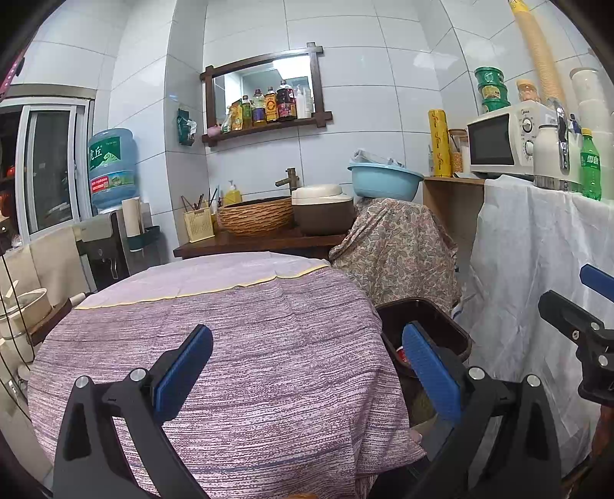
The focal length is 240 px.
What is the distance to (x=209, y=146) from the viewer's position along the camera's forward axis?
1.224 m

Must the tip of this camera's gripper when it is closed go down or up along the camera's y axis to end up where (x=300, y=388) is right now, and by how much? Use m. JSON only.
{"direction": "down", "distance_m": 0.112}

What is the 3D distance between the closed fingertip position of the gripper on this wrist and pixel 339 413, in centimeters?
14.3

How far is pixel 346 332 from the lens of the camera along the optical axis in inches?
13.01

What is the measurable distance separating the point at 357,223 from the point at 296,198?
0.243 meters

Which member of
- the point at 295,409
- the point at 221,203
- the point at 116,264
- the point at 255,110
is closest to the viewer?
the point at 295,409

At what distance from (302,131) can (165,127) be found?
73.1 centimetres

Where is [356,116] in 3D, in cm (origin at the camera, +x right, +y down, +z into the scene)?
(26.4, -77.6, 110.8)

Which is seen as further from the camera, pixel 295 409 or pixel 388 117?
pixel 388 117

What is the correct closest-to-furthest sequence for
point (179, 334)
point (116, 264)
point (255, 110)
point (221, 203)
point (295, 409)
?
point (295, 409), point (179, 334), point (116, 264), point (255, 110), point (221, 203)

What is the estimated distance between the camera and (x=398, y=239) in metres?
0.846

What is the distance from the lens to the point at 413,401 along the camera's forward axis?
45.9 cm

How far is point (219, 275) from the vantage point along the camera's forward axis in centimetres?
58.0

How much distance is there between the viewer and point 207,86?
1.081 metres

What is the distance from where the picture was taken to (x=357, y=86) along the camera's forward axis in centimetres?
104.5

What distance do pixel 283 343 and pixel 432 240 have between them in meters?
0.760

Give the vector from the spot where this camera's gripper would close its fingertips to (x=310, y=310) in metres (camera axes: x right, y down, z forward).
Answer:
(0.004, 0.056, 0.268)

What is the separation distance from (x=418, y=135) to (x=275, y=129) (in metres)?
0.812

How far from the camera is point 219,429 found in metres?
0.179

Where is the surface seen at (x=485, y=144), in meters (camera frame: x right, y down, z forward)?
(0.682, -0.436, 0.634)

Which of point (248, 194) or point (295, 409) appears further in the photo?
point (248, 194)

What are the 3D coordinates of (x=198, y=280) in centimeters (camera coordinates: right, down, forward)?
(-27.9, 5.7, 55.7)

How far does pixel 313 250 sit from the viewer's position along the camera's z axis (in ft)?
3.054

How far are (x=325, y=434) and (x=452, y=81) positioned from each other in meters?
1.474

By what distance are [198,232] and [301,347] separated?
3.176ft

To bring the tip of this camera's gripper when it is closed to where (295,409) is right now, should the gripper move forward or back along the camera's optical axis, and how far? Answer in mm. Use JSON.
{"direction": "forward", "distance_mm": 76}

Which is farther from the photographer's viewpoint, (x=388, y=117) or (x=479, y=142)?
(x=388, y=117)
